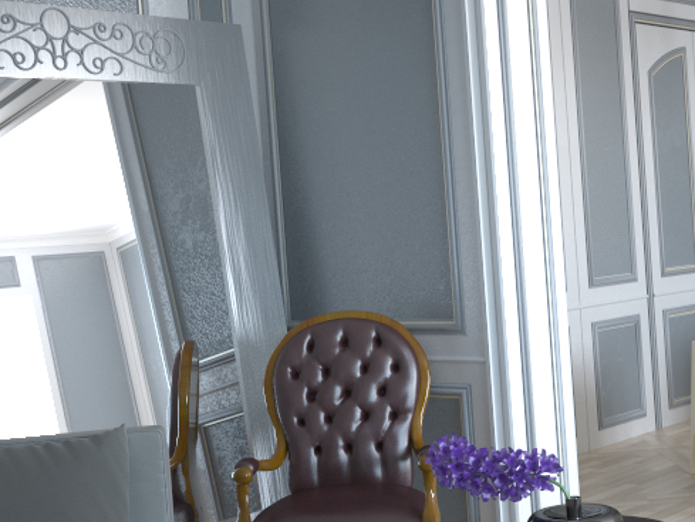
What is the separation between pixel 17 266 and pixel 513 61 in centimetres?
155

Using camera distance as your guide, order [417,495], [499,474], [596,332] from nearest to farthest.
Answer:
[499,474]
[417,495]
[596,332]

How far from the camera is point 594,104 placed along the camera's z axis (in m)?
5.84

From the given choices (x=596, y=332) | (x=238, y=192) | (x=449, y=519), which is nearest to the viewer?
(x=449, y=519)

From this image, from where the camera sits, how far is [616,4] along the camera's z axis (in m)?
5.99

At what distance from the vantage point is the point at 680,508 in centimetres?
444

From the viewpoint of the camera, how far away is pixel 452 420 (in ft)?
12.6

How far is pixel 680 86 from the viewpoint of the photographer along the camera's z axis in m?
6.39

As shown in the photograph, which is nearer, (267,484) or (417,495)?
(417,495)

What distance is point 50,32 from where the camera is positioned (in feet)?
12.4

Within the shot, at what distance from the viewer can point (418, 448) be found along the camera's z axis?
369cm

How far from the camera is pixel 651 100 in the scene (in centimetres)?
618

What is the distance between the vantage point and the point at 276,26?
4312mm

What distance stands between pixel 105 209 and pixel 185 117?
1.46 ft

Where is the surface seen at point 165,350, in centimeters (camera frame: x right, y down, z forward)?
(-55, 27, 390)

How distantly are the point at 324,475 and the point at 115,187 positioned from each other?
1.06m

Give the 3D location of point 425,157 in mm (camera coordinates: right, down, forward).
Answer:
(240, -319, 3864)

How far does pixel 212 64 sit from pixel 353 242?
0.74 metres

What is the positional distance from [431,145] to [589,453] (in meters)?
2.34

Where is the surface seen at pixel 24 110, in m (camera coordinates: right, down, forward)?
(-0.91, -0.43, 3.70)

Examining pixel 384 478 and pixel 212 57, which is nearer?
pixel 384 478

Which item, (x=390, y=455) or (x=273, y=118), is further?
(x=273, y=118)

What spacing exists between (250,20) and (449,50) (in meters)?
0.91
